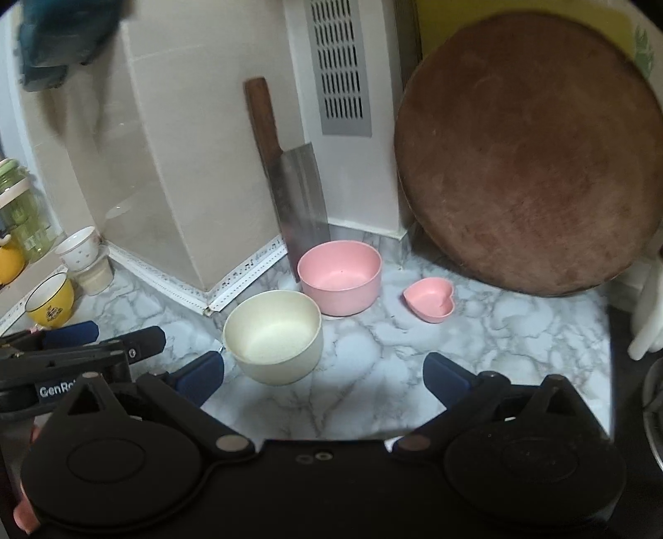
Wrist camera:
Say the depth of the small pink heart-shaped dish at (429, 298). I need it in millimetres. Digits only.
407
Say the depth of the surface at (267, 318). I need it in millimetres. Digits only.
390
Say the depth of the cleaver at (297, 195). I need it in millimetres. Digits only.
428
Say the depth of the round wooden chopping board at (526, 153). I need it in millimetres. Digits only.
273
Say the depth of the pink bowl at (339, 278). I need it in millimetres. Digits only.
462
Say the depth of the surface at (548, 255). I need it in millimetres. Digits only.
332
